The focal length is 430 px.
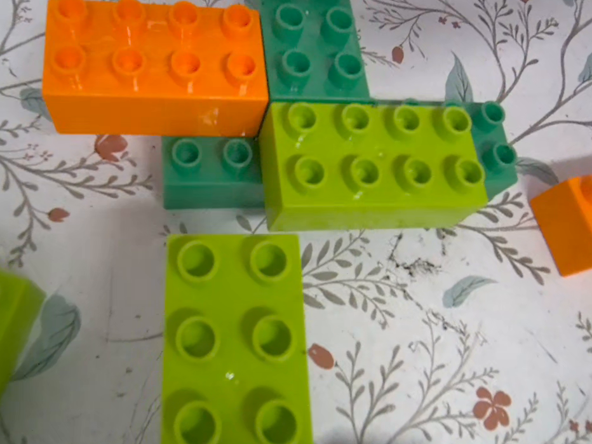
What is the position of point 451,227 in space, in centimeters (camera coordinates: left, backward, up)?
(-5.7, -17.0, -0.3)

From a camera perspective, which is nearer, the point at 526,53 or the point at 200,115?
the point at 200,115

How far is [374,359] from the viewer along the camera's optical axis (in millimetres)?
144

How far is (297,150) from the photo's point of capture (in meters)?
0.131

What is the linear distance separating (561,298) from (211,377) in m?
0.148

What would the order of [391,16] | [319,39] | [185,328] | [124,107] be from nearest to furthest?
[185,328], [124,107], [319,39], [391,16]

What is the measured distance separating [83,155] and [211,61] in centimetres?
5.5

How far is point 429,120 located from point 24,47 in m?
0.148

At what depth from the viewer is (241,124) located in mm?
142

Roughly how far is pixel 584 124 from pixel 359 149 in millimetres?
133

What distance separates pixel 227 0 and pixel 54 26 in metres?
0.084

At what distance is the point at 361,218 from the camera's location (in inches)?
5.45

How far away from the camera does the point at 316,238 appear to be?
0.154m

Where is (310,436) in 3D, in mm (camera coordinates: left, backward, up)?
(-2, -84, -41)

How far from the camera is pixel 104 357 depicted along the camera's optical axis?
0.121 m

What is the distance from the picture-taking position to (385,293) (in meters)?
0.154

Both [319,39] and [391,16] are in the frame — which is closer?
[319,39]

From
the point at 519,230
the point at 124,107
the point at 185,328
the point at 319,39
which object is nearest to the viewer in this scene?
the point at 185,328

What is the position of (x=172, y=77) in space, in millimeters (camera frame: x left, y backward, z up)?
(38, -128, 41)

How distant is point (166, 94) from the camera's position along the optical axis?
12.6 cm

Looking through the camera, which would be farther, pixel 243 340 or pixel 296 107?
pixel 296 107

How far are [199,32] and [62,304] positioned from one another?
0.298 feet

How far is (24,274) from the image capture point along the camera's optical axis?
0.407 ft
